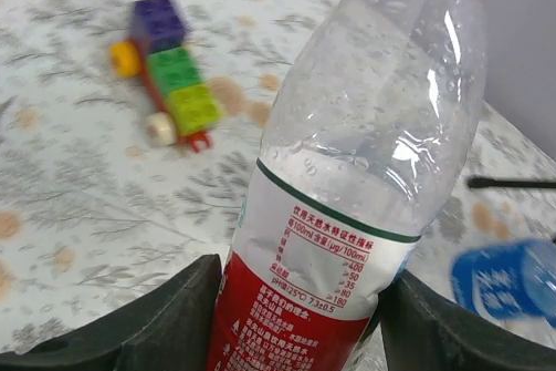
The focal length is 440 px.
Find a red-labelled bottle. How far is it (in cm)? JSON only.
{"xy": [367, 144], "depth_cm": 10.4}
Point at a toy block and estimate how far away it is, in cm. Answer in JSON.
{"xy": [169, 90], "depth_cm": 33.1}
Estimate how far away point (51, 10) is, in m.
0.35
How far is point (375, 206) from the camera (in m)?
0.10
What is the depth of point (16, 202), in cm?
30.4
